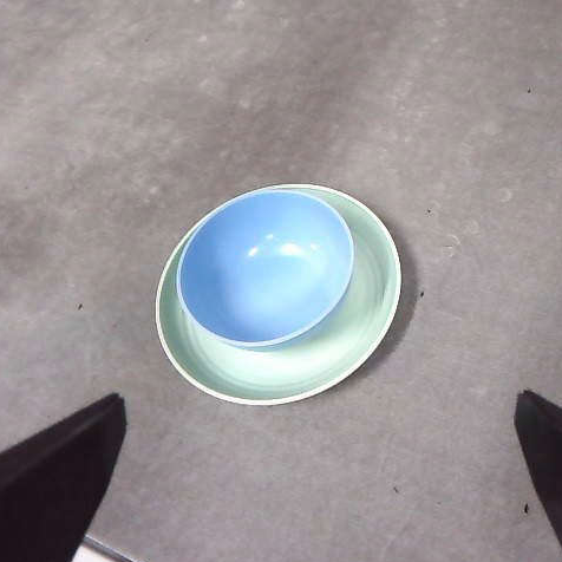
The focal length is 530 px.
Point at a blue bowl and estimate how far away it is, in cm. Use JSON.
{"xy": [265, 270], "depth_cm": 46.1}
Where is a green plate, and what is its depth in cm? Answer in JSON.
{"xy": [304, 366], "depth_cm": 41.1}
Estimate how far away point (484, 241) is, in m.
0.437
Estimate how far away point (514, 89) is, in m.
0.513
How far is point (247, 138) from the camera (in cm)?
54.6
